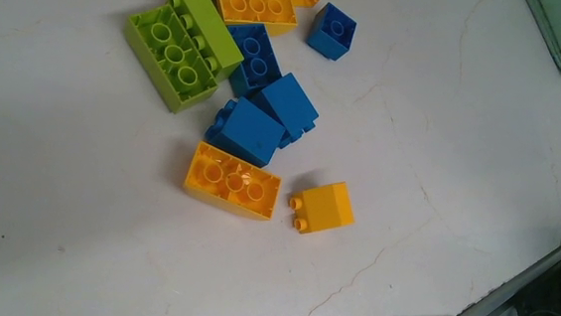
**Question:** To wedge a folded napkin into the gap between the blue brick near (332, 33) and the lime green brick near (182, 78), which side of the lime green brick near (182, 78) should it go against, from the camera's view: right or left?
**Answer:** right

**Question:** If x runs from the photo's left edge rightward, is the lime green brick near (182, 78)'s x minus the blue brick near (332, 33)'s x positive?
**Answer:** no

